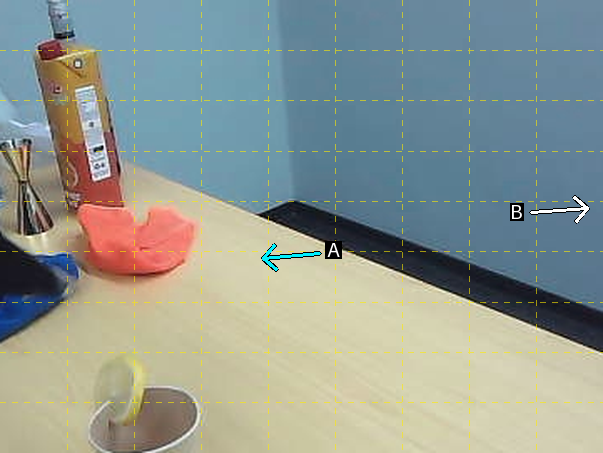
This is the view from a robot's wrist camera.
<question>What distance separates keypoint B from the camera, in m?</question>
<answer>2.00 m</answer>
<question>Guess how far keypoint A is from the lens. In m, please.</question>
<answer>0.92 m</answer>
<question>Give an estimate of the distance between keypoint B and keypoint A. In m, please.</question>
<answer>1.33 m</answer>
